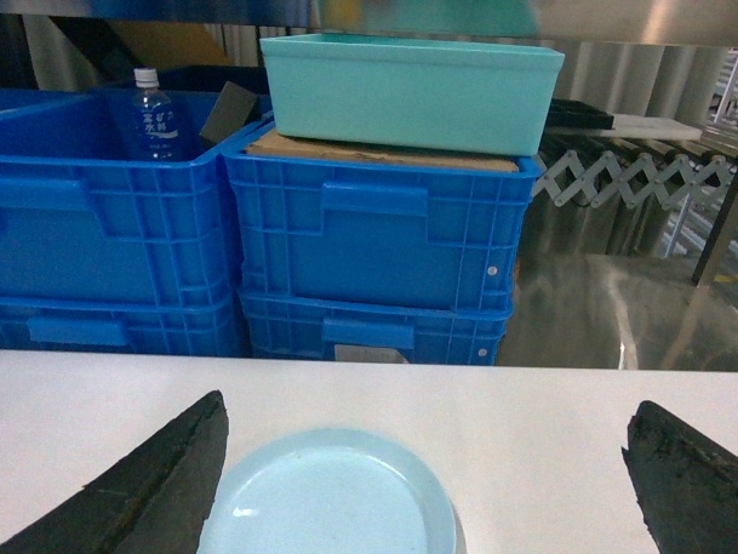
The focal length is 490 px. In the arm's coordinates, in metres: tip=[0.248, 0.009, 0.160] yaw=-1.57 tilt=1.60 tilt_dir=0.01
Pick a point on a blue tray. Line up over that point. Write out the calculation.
Blue tray: pixel (327, 509)
Going straight down, the gripper lands: below the image
Offset right in the image ~ -0.050 m
Offset up in the image ~ 0.170 m
Image right, in the arm's axes = (cos(yaw), sin(yaw)) = (cos(-1.57), sin(-1.57)) = (0.001, -1.000)
Image up, in the arm's axes = (-sin(yaw), cos(yaw)) = (1.000, 0.001)
Move = offset right * image right + offset up * image up = -0.050 * (0.001, -1.000) + 0.170 * (1.000, 0.001) = (0.170, 0.050) m
Target = tip + move = (0.248, 0.009) + (0.170, 0.050) = (0.418, 0.059) m
Distance to move = sqrt(0.170**2 + 0.050**2) = 0.177 m
Already lined up (within 0.02 m)? 0.177 >= 0.02, so no
